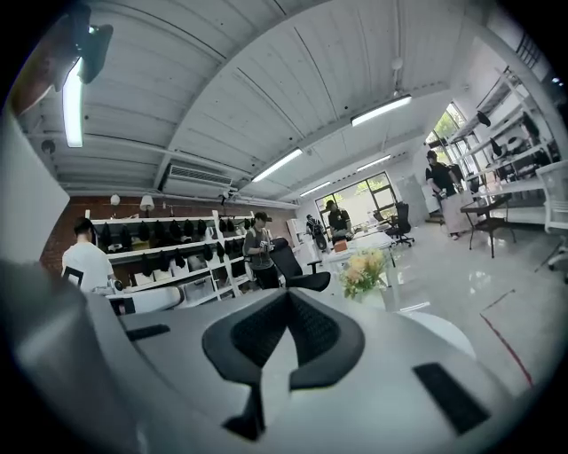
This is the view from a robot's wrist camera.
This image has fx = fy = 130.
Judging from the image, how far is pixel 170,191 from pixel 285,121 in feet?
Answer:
A straight line from pixel 170,191 to pixel 285,121 would be 8.3 ft long.
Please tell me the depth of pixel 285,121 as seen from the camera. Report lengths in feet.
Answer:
The range from the camera to pixel 285,121 is 6.3 ft.
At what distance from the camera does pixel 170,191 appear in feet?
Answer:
The camera depth at pixel 170,191 is 7.0 ft.
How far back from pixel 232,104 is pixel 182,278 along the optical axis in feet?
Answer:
Relative to pixel 232,104, pixel 182,278 is further back by 0.8 ft.
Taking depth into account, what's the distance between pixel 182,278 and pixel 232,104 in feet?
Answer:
The direct distance between pixel 182,278 and pixel 232,104 works out to 8.4 ft.
